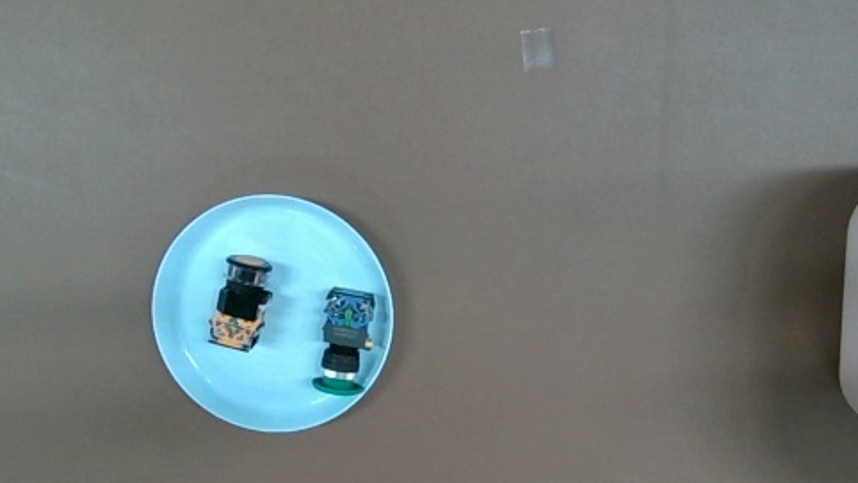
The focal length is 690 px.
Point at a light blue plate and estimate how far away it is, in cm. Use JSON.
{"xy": [276, 401], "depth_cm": 55.0}
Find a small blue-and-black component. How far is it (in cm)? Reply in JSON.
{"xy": [344, 339], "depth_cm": 51.2}
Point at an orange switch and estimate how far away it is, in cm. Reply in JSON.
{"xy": [239, 307], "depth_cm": 51.0}
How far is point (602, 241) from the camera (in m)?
0.526
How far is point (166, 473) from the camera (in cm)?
56.9
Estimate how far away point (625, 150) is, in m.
0.513
